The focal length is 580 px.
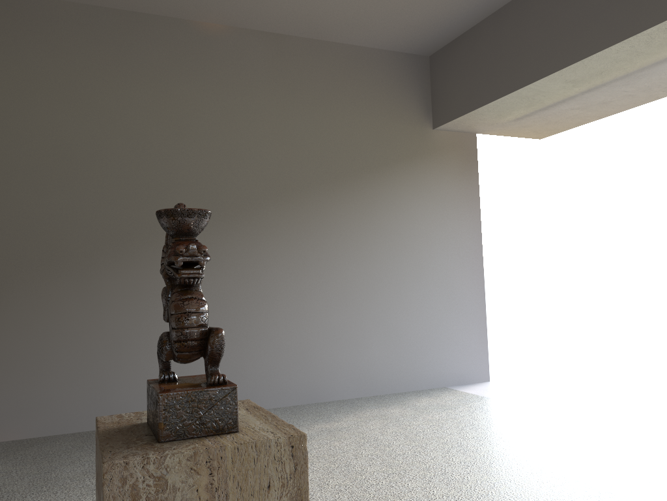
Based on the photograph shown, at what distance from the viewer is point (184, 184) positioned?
14.2 feet

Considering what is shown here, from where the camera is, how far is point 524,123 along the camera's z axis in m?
5.18

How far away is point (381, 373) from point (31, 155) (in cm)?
312

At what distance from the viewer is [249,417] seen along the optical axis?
101cm

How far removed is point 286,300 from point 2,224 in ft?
6.72

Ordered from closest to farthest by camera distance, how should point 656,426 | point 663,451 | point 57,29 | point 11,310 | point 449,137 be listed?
point 663,451, point 656,426, point 11,310, point 57,29, point 449,137

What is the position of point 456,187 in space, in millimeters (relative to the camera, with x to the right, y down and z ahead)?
(1139, -527, 5331)

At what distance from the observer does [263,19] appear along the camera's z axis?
176 inches

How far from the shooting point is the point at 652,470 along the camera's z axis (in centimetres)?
274

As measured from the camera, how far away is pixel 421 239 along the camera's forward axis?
513cm

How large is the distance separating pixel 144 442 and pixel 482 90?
433cm

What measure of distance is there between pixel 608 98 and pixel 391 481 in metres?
3.47

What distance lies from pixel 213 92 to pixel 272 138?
57 centimetres

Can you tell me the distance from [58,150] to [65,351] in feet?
4.53

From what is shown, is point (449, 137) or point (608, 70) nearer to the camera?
point (608, 70)

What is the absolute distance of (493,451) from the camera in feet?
10.3

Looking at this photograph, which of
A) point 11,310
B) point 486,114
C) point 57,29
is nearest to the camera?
point 11,310

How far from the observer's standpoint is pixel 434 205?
522cm

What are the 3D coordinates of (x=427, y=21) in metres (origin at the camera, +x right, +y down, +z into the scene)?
(0.75, -1.78, 4.61)

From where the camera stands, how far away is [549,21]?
13.0 ft

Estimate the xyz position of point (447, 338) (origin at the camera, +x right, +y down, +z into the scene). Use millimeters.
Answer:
(1014, 834, 5155)

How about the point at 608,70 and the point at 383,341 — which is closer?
the point at 608,70

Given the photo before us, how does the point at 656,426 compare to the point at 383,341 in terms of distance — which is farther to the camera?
the point at 383,341
